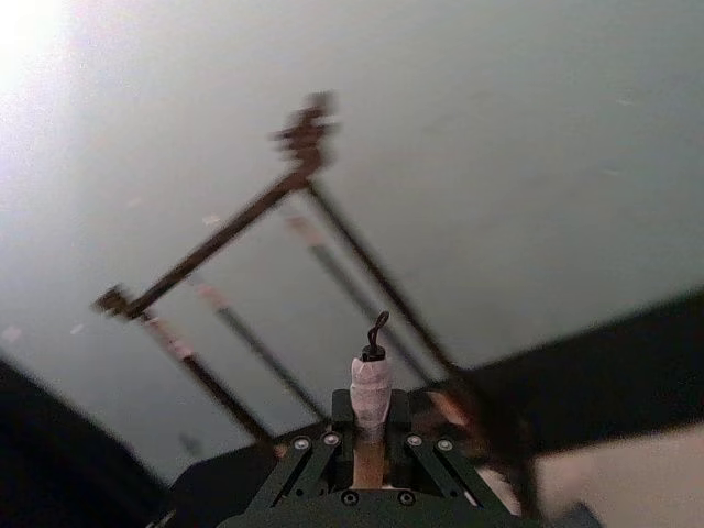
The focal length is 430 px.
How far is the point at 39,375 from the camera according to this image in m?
0.94

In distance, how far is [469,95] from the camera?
15.86 inches

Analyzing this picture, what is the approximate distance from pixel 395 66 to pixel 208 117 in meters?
0.22

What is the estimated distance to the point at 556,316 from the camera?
49.6cm

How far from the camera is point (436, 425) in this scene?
385mm

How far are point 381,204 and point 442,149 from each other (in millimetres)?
91

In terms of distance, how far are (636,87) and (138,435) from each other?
3.482 ft

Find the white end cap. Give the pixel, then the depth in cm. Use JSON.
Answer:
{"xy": [372, 387], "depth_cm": 13.9}

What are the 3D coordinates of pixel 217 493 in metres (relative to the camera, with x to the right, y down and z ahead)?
(-0.234, 0.405, 0.760)

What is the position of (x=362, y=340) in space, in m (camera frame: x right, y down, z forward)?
(0.018, 0.106, 0.606)

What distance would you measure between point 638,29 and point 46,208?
0.76 m

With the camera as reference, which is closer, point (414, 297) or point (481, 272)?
point (481, 272)

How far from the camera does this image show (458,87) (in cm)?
40.2

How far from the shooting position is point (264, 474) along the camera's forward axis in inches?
27.78

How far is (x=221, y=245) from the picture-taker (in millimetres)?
348

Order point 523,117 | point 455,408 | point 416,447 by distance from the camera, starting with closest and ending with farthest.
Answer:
1. point 416,447
2. point 455,408
3. point 523,117

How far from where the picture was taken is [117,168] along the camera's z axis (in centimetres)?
56.8

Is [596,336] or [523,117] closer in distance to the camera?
[523,117]
